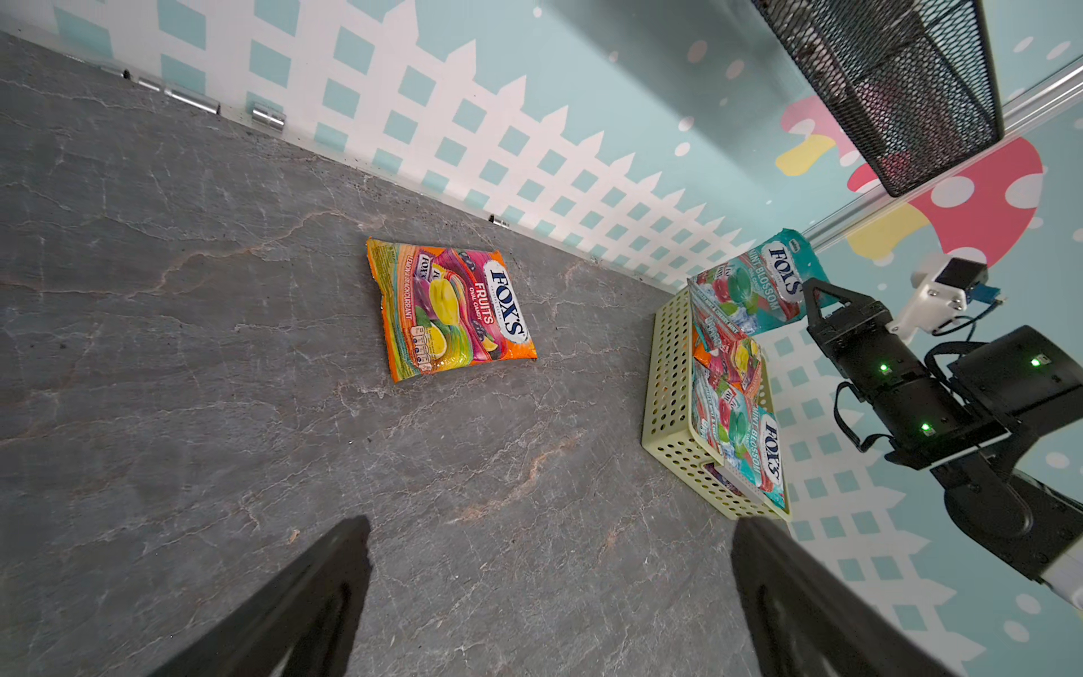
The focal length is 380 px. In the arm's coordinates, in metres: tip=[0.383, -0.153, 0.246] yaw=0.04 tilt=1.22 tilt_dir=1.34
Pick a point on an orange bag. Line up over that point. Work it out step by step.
Orange bag: at (452, 311)
Going straight down, the gripper lands at: (334, 603)
Error right in the image: about 0.032 m
Error up in the image: about 0.229 m
Image right, in the arm's axes = (cos(yaw), sin(yaw)) = (cos(0.04), sin(0.04)) = (0.999, 0.040)
Image up, in the arm's axes = (-sin(yaw), cos(yaw)) = (-0.040, 0.999)
Move = error right * image right + error up * image up = 0.032 * (0.999, 0.040) + 0.229 * (-0.040, 0.999) = (0.023, 0.230) m
Target = tip + move = (0.383, -0.153) + (0.023, 0.230) = (0.406, 0.077) m
Distance to move = sqrt(0.023^2 + 0.230^2) = 0.231 m
Already lined up (within 0.02 m)? 0.231 >= 0.02, so no
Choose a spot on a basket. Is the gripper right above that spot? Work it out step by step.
Basket: at (667, 398)
Going straight down, the gripper lands at: (334, 603)
Error right in the image: about 0.332 m
Error up in the image: about 0.219 m
Image right, in the arm's axes = (cos(yaw), sin(yaw)) = (cos(0.04), sin(0.04)) = (0.999, 0.040)
Image up, in the arm's axes = (-sin(yaw), cos(yaw)) = (-0.040, 0.999)
Move = error right * image right + error up * image up = 0.332 * (0.999, 0.040) + 0.219 * (-0.040, 0.999) = (0.323, 0.232) m
Target = tip + move = (0.383, -0.153) + (0.323, 0.232) = (0.706, 0.079) m
Distance to move = sqrt(0.323^2 + 0.232^2) = 0.398 m
Lined up (within 0.02 m)? 0.398 >= 0.02, so no
